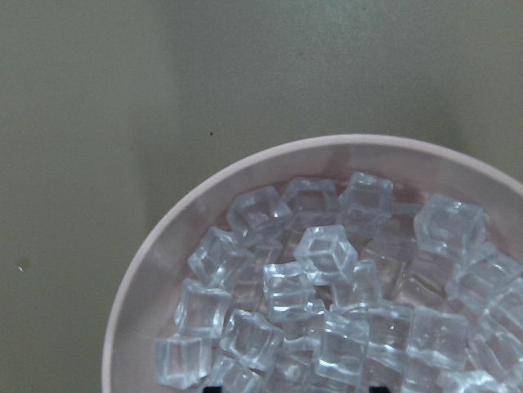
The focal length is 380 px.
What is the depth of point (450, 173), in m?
0.146
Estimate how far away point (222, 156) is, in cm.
24.3
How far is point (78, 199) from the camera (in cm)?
25.8
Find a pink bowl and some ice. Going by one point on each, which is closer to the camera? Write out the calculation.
Pink bowl: pixel (427, 168), depth ≈ 14.9 cm
Ice: pixel (325, 253), depth ≈ 18.5 cm
Comparison: 14.9 < 18.5
Answer: pink bowl
